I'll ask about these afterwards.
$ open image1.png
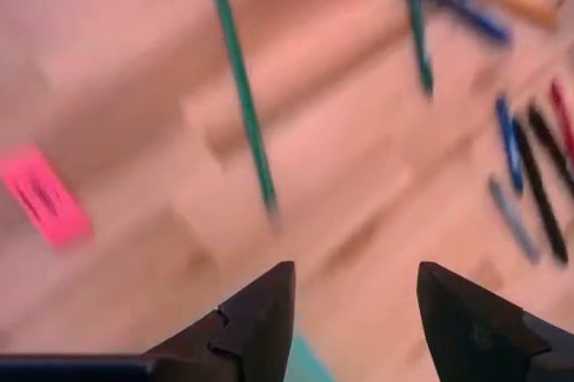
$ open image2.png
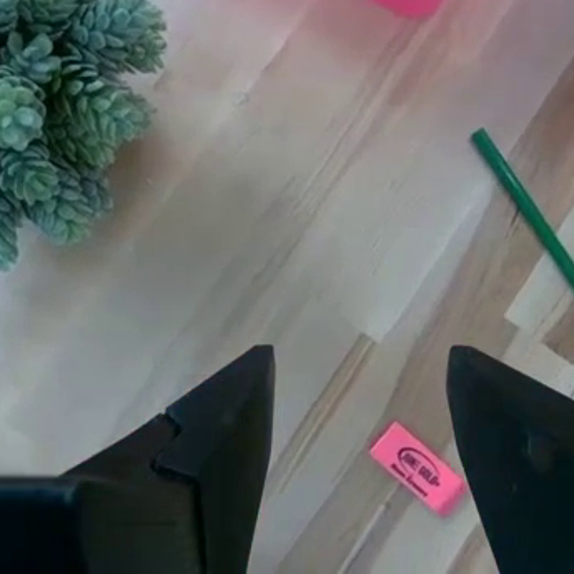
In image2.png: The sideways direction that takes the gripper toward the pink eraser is right.
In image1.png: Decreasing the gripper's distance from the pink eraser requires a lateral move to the left.
